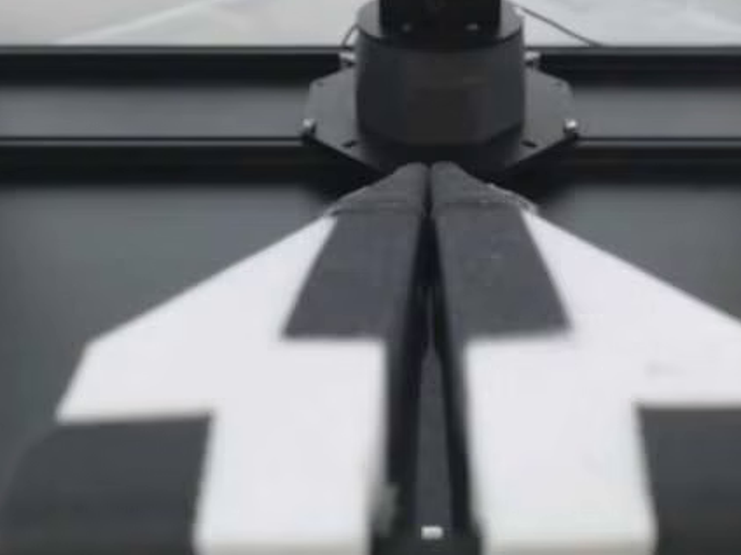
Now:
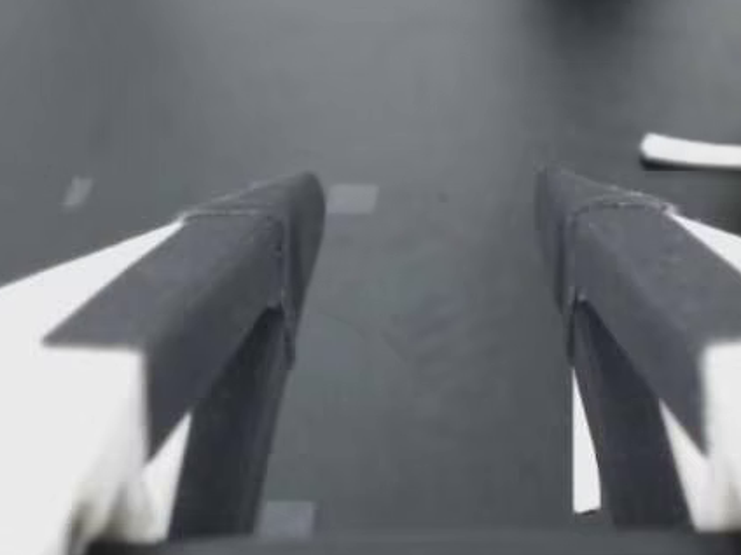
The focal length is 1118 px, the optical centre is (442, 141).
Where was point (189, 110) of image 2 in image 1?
[33, 418]
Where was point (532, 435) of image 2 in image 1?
out of view
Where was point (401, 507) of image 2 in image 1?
out of view
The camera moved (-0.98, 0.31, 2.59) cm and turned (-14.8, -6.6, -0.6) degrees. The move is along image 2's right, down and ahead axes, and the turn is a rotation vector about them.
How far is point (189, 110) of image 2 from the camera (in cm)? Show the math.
In image 1: (33, 418)
Lens distortion: small
Without the rotation = (33, 418) rotated by (14.8, 6.6, 0.6) degrees = (182, 116)
Shift in x = 182 − 189 = -7 px, too small to triangulate
Depth ≈ 58.1 cm
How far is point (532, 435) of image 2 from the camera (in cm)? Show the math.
In image 1: out of view, so can't triangulate
Depth ≈ 42.6 cm
